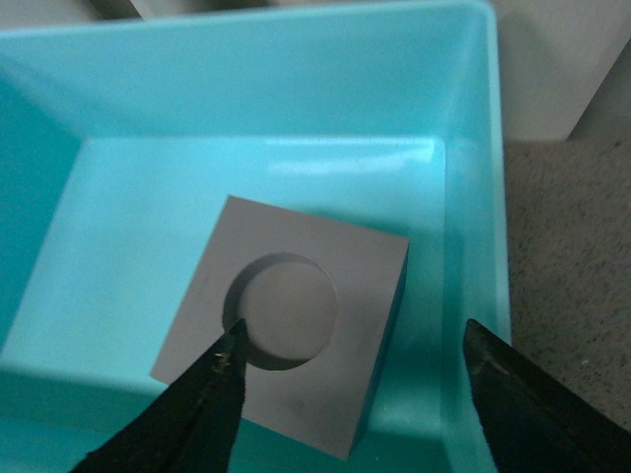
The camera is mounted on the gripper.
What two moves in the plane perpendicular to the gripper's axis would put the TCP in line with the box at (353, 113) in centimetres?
right: 1.6 cm and up: 1.2 cm
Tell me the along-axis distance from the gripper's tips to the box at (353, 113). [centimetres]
19.5 cm
